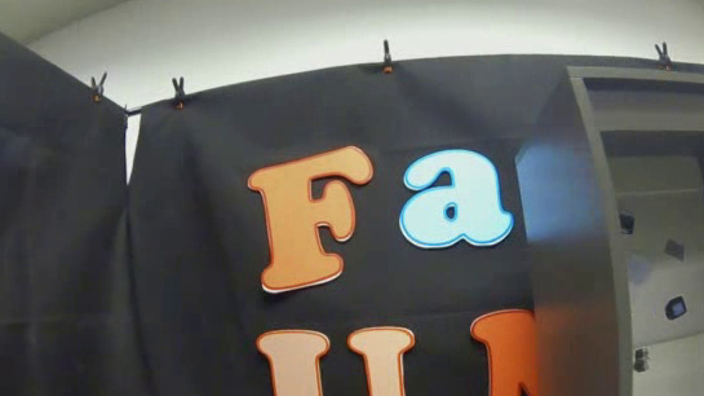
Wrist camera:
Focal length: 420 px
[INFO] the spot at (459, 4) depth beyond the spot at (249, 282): 56.2 cm.
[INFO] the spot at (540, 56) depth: 97.9 cm.
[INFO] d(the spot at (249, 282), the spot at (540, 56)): 99.2 cm.
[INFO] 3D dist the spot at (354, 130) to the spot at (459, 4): 94.9 cm.
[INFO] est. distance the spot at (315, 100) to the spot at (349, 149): 19.4 cm.
